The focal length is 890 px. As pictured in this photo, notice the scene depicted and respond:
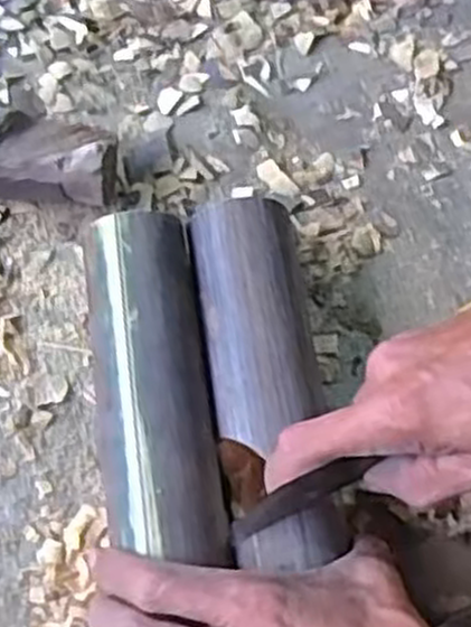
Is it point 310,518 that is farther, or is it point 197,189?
point 197,189

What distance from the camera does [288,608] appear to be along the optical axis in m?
0.349

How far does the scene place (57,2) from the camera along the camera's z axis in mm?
528

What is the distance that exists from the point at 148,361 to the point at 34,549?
0.105m

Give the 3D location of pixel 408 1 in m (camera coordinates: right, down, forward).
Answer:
(0.107, -0.194, 0.560)

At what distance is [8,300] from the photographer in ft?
1.500

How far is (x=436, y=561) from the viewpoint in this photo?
1.444 feet

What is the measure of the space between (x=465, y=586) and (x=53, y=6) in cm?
39.2

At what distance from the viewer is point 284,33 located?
1.783 ft

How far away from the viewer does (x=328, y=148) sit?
519 mm

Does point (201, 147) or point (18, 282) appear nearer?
point (18, 282)

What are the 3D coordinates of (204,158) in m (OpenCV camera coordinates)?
(-0.018, -0.088, 0.506)

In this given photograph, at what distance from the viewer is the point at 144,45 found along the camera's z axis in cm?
52.6

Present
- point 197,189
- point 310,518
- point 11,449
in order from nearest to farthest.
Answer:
point 310,518, point 11,449, point 197,189

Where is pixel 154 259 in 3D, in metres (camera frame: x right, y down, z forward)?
(-0.039, -0.026, 0.427)

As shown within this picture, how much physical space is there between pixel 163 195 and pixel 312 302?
10.1cm

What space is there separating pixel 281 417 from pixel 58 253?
15.5 cm

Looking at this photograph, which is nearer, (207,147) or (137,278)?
(137,278)

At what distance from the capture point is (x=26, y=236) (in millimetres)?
473

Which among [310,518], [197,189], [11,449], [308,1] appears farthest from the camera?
[308,1]

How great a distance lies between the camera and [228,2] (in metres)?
0.543

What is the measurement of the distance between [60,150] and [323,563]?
0.779 ft

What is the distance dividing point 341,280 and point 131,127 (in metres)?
0.147
